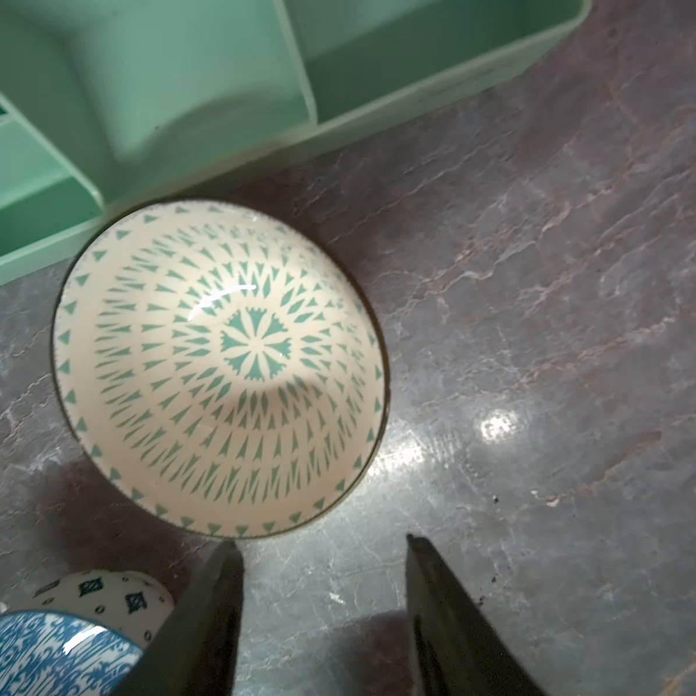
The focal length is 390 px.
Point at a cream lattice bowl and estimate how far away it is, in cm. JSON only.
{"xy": [219, 351], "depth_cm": 18.7}
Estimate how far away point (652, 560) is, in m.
0.200
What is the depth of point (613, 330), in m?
0.174
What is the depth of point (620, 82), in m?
0.150
